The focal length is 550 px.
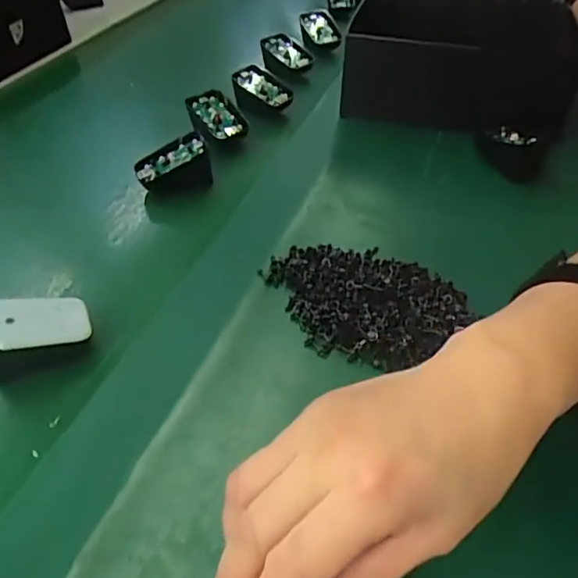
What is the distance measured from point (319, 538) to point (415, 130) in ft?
1.655

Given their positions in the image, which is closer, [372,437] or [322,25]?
[372,437]

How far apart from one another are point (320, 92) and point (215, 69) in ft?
1.869

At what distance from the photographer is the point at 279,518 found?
19.2 centimetres

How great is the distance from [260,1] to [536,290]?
1055mm

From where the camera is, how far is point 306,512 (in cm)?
18.7

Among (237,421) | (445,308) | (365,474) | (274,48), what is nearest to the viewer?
(365,474)

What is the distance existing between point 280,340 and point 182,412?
8.3 centimetres

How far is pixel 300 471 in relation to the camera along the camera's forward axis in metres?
0.196

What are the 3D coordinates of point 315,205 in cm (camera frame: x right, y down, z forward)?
(2.3, -7.3, 47.3)

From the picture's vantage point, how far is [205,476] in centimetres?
30.0

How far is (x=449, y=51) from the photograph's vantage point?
0.516m

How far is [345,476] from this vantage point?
182 millimetres

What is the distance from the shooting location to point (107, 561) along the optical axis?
0.261m

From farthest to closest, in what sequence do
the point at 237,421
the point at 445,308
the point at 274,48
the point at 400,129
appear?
the point at 274,48 > the point at 400,129 > the point at 445,308 > the point at 237,421

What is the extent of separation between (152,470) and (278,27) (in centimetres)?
117.3

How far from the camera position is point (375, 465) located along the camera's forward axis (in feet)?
0.591

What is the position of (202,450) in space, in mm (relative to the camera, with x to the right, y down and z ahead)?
(-49, 92, 310)

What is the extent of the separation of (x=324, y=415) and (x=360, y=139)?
1.593 ft

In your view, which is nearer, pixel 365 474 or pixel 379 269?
pixel 365 474

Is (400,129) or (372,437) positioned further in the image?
(400,129)

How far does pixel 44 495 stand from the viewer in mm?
289

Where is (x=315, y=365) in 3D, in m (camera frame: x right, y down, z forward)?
(0.018, 0.051, 0.358)
